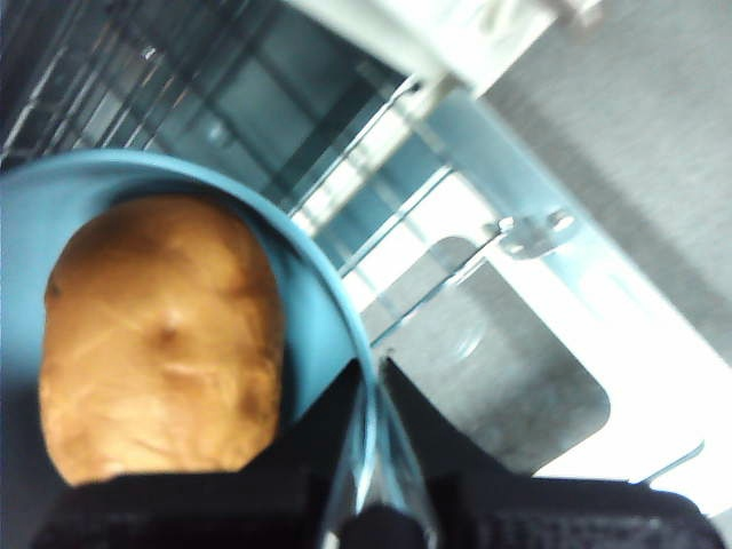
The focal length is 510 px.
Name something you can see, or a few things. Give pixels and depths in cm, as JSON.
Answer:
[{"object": "potato", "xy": [161, 332], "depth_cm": 12.0}, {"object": "bowl", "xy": [326, 310], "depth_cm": 14.8}]

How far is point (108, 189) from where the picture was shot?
0.139m

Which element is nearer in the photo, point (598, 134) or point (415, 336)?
point (598, 134)

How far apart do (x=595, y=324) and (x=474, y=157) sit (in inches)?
3.14

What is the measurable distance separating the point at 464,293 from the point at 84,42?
21.3 centimetres

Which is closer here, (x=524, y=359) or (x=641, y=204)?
(x=641, y=204)

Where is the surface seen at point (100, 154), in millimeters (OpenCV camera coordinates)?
(-62, -27, 117)

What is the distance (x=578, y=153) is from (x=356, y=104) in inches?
3.55

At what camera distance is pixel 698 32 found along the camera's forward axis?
0.186 metres

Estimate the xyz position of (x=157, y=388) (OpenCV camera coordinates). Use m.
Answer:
(-0.049, 0.026, 0.118)

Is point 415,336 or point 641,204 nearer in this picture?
point 641,204

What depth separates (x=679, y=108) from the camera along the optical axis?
192 mm

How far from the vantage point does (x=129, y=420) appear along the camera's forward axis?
0.381 ft

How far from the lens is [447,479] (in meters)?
0.064

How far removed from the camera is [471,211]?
19.4cm

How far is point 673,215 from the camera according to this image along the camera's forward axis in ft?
0.650

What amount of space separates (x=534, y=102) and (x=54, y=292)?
18.0 cm

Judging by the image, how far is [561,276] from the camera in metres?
0.199
